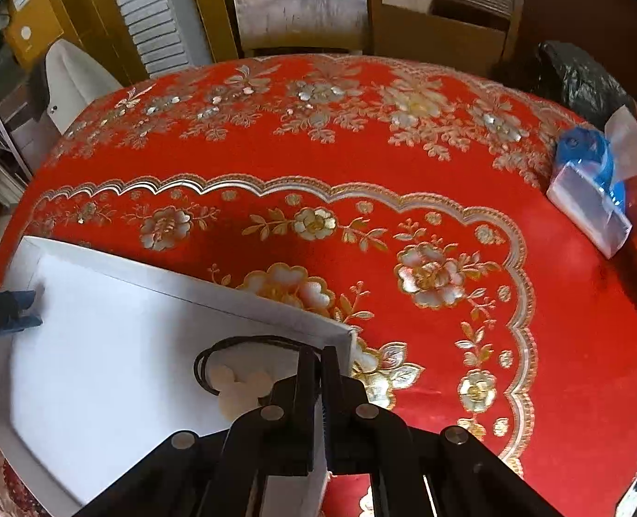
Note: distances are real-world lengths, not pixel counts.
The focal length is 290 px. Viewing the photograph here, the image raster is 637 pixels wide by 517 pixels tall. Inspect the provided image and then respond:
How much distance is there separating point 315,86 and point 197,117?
0.14m

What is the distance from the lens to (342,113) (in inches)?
10.03

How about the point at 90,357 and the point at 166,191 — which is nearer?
the point at 90,357

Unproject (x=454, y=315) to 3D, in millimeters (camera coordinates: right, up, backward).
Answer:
(87, -35, -164)

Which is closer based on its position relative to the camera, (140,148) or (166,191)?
(166,191)

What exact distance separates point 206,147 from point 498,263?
26.7cm

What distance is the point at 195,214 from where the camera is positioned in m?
0.21

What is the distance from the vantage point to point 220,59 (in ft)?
2.37

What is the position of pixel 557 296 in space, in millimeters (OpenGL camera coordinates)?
(187, -25, -165)

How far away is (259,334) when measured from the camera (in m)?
0.16

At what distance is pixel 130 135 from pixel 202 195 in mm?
179

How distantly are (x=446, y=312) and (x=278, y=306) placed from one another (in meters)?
0.10

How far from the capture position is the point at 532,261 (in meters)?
0.18

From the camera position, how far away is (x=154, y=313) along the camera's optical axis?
168 mm

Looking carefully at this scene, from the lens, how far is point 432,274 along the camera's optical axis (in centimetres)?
17.7

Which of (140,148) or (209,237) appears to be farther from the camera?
(140,148)

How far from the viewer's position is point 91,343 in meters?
0.16

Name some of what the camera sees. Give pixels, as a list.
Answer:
- necklace (238, 367)
